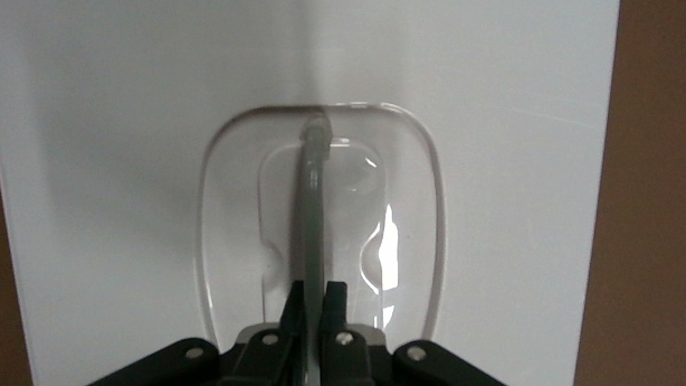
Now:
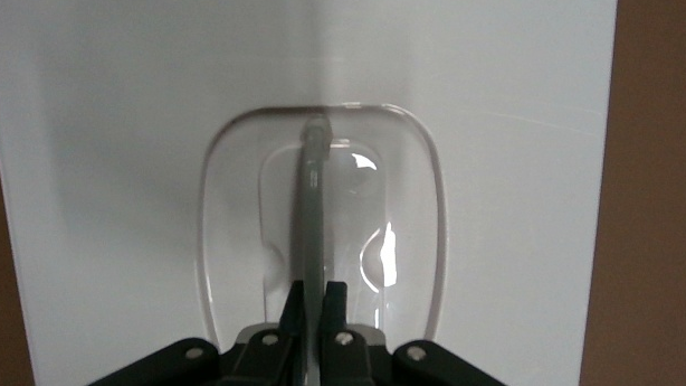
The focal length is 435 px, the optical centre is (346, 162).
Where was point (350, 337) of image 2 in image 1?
on the gripper
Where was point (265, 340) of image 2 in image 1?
on the gripper
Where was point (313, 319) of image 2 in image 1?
on the gripper
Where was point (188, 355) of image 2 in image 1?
on the gripper
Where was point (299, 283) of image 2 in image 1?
on the gripper
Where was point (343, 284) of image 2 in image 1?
on the gripper
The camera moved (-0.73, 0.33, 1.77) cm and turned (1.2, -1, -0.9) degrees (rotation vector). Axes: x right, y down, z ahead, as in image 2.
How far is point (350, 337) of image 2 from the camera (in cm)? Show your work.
Match in image 1: it moves with the camera, so can't triangulate
Depth ≈ 11.9 cm
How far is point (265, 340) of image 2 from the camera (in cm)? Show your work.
Match in image 1: it moves with the camera, so can't triangulate
Depth ≈ 11.8 cm
